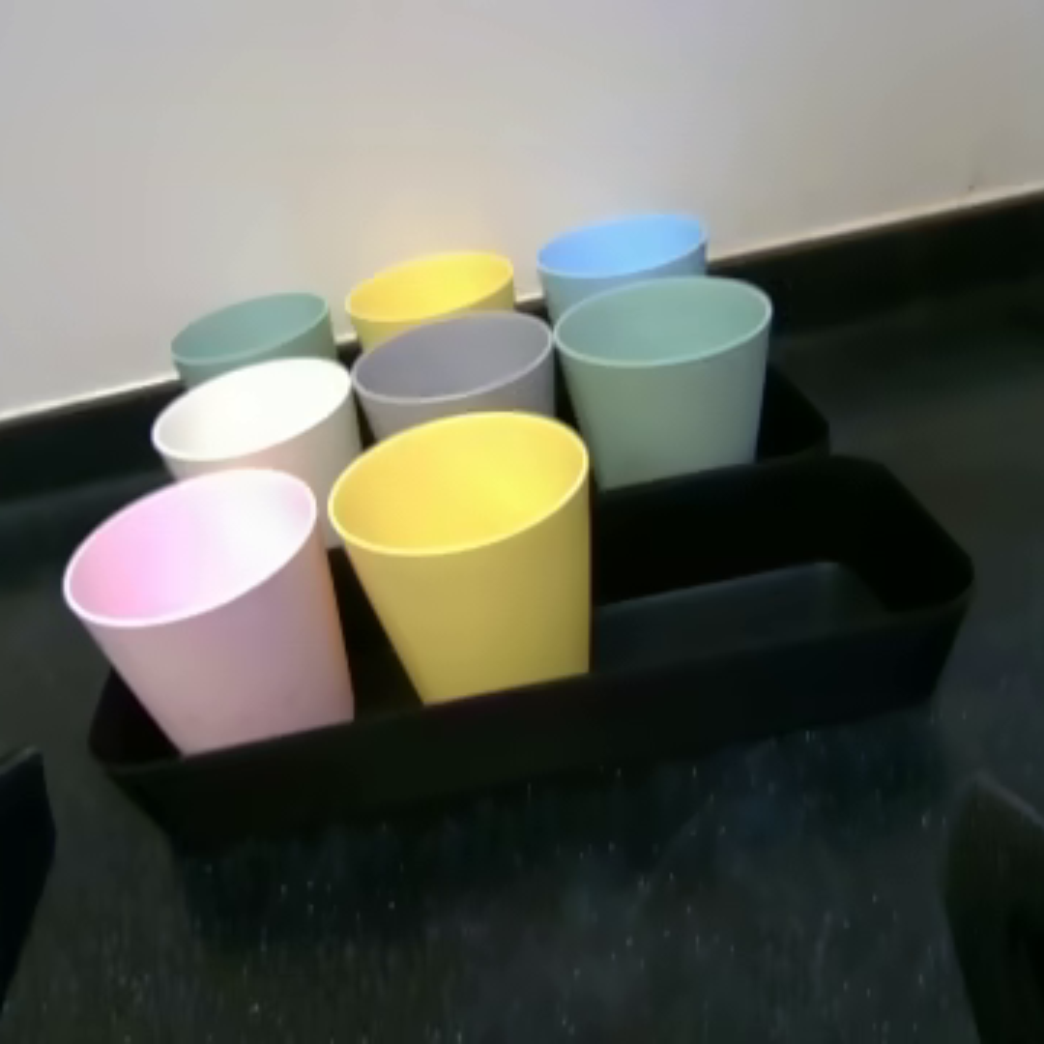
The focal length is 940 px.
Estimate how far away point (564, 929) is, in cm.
24.4
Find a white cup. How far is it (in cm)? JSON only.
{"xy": [250, 419], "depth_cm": 36.5}
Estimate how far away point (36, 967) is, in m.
0.270
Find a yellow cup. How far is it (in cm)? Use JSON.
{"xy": [456, 506], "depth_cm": 30.9}
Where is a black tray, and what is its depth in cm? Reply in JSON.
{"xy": [729, 584], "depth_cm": 34.1}
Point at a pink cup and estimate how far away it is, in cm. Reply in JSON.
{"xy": [198, 575], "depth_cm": 30.3}
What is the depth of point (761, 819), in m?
0.261
